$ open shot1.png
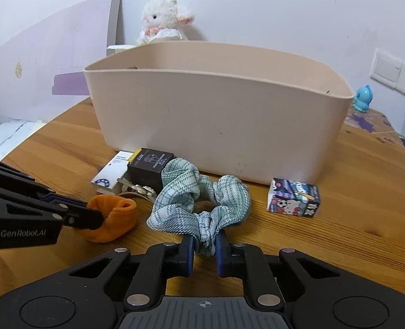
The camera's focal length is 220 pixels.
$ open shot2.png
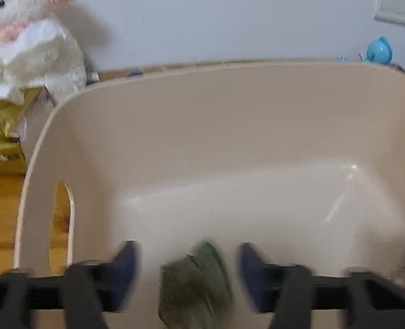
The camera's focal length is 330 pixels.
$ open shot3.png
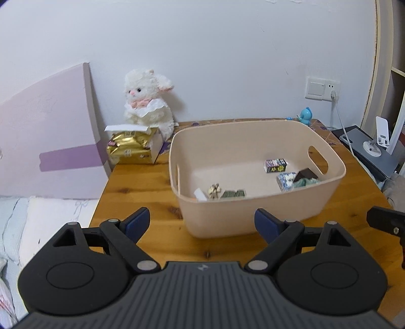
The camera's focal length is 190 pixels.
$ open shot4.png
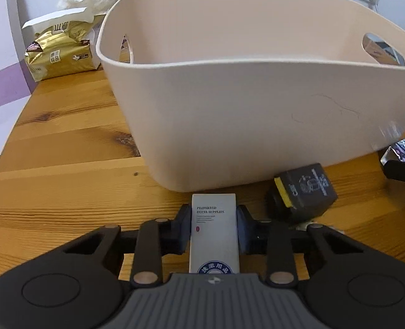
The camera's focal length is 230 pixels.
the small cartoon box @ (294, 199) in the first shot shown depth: 18.7 cm
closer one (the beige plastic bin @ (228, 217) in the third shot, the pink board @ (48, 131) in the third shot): the beige plastic bin
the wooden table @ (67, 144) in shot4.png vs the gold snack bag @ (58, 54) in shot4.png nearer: the wooden table
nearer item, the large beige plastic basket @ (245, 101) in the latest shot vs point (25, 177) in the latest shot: the large beige plastic basket @ (245, 101) in the latest shot
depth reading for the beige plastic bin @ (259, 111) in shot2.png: 27.1 cm
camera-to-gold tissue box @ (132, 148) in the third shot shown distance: 46.3 cm
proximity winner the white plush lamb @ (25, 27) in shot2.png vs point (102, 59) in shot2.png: the white plush lamb @ (25, 27) in shot2.png
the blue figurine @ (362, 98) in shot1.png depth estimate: 41.8 cm
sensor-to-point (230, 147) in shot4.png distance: 12.5 cm
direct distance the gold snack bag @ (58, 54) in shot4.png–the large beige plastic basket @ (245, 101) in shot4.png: 32.0 cm
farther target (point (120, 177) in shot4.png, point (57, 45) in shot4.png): point (57, 45) in shot4.png
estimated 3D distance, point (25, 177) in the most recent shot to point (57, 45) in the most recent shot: 21.2 cm
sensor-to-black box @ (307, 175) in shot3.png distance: 33.0 cm
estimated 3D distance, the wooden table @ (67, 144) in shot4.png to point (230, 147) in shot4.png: 18.2 cm
